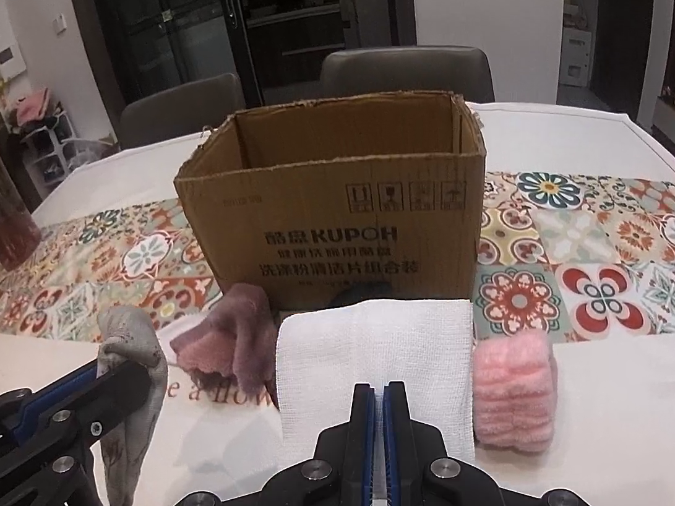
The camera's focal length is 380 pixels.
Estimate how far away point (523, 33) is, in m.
1.181
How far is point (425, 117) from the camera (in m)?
0.354
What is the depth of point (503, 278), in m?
0.370
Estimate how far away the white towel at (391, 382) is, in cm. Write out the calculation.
True span ≈ 7.6 cm
Endpoints: (276, 384), (471, 381)
Apparent span = √((471 − 276)² + (384 − 381)²) = 195 px
Distance from the camera = focal length × true span / apparent span = 380 × 7.6 / 195 = 14.8 cm
